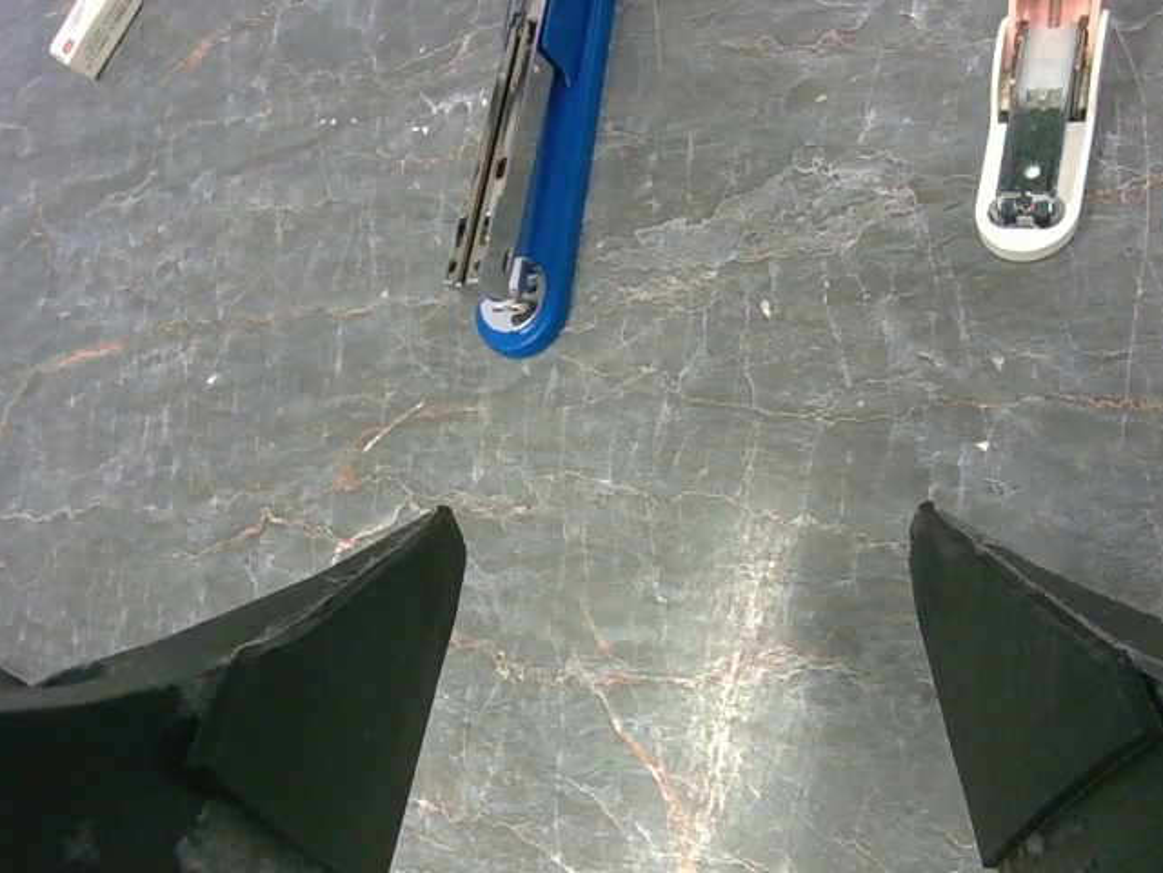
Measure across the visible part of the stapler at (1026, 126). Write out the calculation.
Physical span ≈ 2.7 cm
Endpoints: (991, 122), (1092, 135)
Span in the image = √((1092 − 991)² + (135 − 122)²) = 102 px
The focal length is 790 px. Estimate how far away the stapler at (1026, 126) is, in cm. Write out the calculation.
Depth = focal length × physical span / span in the image = 790 × 2.7 / 102 = 20.9 cm
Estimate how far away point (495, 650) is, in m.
0.266
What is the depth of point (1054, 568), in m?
0.203
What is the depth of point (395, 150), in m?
0.342
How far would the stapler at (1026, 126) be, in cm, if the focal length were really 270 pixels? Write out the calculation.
Depth = focal length × physical span / span in the image = 270 × 2.7 / 102 = 7.1 cm
